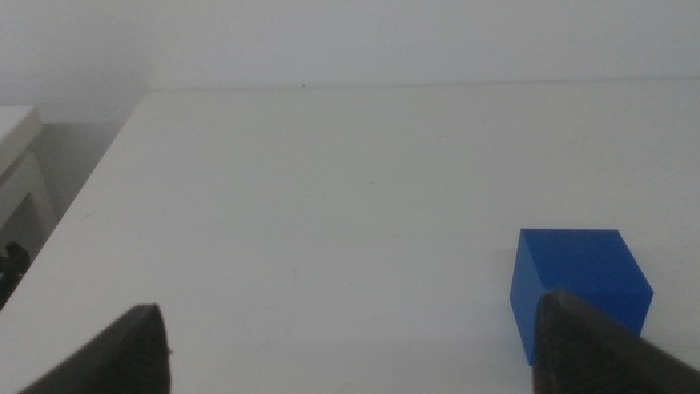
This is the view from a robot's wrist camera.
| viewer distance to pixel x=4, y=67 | 61.4 cm |
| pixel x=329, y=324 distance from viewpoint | 34.6 cm |
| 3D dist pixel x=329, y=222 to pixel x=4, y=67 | 41.6 cm |
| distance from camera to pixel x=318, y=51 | 60.6 cm |
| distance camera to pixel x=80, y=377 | 8.8 cm |
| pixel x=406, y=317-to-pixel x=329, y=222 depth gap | 8.0 cm |
